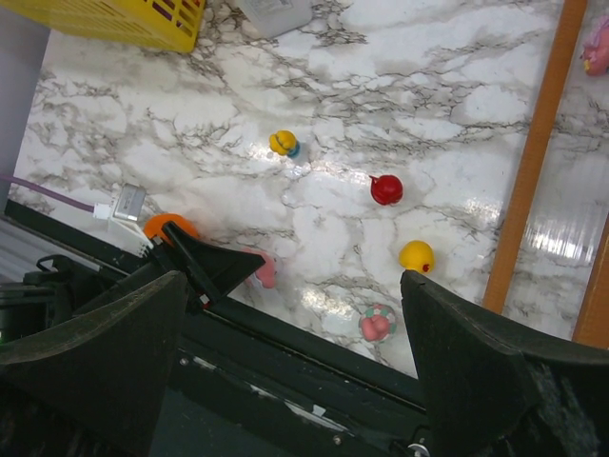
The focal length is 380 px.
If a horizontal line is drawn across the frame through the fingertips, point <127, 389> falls below it.
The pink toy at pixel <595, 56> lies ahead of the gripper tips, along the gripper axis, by 26.2 centimeters.
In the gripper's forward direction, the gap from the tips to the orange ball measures 23.7 centimeters.
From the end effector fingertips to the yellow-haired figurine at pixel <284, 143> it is 32.6 centimeters.
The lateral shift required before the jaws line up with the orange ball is 19.2 centimeters left.
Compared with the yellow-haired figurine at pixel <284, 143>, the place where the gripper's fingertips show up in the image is lower.
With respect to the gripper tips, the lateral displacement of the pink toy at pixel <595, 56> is 27.6 centimeters right.
